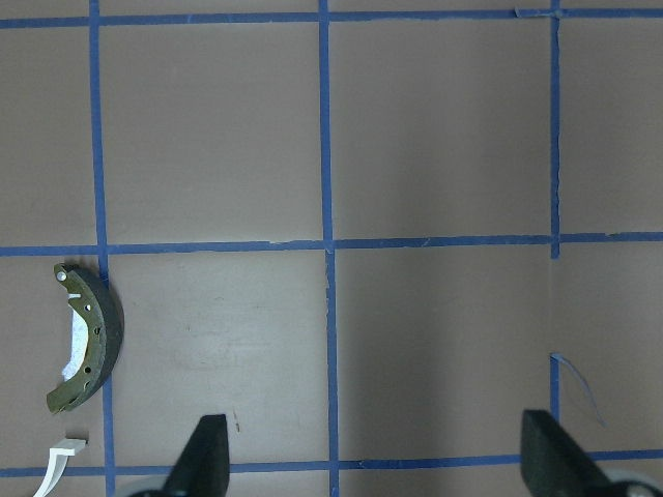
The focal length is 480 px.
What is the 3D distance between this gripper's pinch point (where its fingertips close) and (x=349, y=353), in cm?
36.0

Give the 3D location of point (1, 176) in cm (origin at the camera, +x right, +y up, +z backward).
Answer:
(-34.9, 7.8, -50.2)

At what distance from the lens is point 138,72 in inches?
19.71

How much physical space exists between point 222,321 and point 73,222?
0.618ft

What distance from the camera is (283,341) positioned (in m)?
0.52

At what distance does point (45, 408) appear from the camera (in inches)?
20.18

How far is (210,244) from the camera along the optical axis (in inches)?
20.05

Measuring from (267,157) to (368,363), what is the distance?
0.24 metres

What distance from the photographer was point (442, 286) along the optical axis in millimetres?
515

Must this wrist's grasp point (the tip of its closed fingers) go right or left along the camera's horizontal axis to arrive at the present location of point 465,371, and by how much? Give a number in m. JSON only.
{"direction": "right", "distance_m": 0.129}

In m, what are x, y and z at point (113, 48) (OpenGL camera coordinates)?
(-0.230, 0.211, -0.499)

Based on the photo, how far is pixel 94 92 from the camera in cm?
50.1

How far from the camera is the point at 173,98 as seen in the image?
0.50 meters

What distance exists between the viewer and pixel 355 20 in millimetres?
503

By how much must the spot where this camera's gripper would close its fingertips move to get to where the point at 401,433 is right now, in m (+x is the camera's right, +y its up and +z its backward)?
(0.060, -0.141, -0.360)

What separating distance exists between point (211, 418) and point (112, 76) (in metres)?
0.47

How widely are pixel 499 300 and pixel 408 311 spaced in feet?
0.32

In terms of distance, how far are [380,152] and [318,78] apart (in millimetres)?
102

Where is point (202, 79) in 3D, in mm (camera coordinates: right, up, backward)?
(-138, 179, -502)

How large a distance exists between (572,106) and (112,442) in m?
0.61

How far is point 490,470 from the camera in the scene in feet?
1.72

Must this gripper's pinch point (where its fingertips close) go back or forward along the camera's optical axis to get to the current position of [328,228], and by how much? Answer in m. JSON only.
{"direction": "forward", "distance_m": 0.350}
